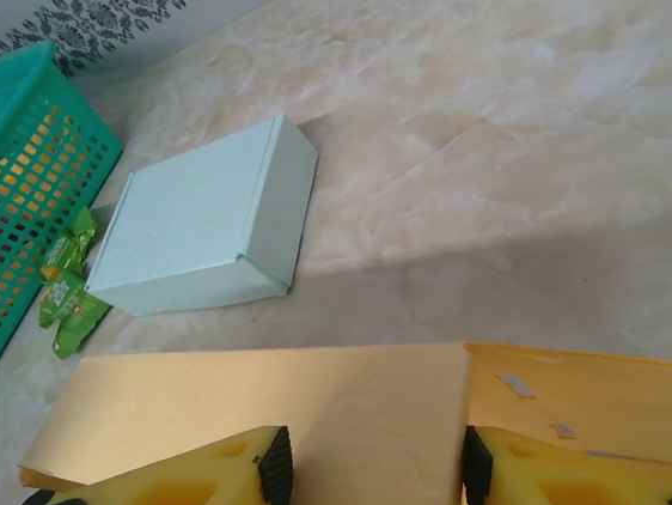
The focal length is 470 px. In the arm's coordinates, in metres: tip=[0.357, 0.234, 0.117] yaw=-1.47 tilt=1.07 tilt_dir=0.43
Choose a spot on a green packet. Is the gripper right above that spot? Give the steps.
Green packet: at (67, 253)
Going straight down, the gripper lands at: (380, 451)
Error right in the image: about -0.363 m
Error up in the image: about 0.210 m
Image right, in the arm's axes = (cos(yaw), sin(yaw)) = (cos(-1.47), sin(-1.47)) = (0.101, -0.995)
Image up, in the arm's axes = (-sin(yaw), cos(yaw)) = (0.995, 0.101)
Move = error right * image right + error up * image up = -0.363 * (0.101, -0.995) + 0.210 * (0.995, 0.101) = (0.172, 0.382) m
Goal = tip + move = (0.357, 0.234) + (0.172, 0.382) = (0.529, 0.616) m
Distance to move = sqrt(0.172^2 + 0.382^2) = 0.419 m
Lined up (within 0.02 m)? 0.419 >= 0.02, so no
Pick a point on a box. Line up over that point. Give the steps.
Box: at (205, 231)
Going straight down, the gripper lands at: (380, 451)
Error right in the image: about -0.150 m
Error up in the image: about 0.144 m
Image right, in the arm's axes = (cos(yaw), sin(yaw)) = (cos(-1.47), sin(-1.47)) = (0.101, -0.995)
Image up, in the arm's axes = (-sin(yaw), cos(yaw)) = (0.995, 0.101)
Move = error right * image right + error up * image up = -0.150 * (0.101, -0.995) + 0.144 * (0.995, 0.101) = (0.128, 0.164) m
Goal = tip + move = (0.357, 0.234) + (0.128, 0.164) = (0.485, 0.398) m
Distance to move = sqrt(0.128^2 + 0.164^2) = 0.208 m
Lined up to begin with (within 0.02 m)? 0.208 >= 0.02, so no
